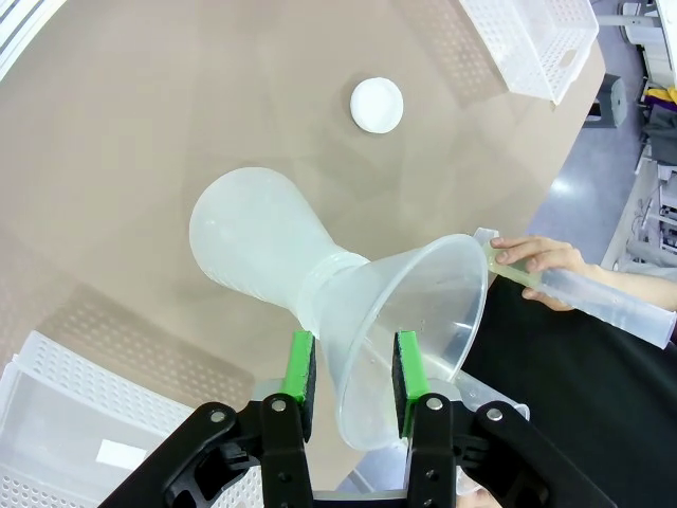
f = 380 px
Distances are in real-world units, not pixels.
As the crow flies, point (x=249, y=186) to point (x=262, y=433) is twenty-two centimetres.
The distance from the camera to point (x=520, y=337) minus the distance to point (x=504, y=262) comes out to ten centimetres.
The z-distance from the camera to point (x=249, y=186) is twenty-eight centimetres.
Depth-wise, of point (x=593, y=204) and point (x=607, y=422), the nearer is point (x=607, y=422).
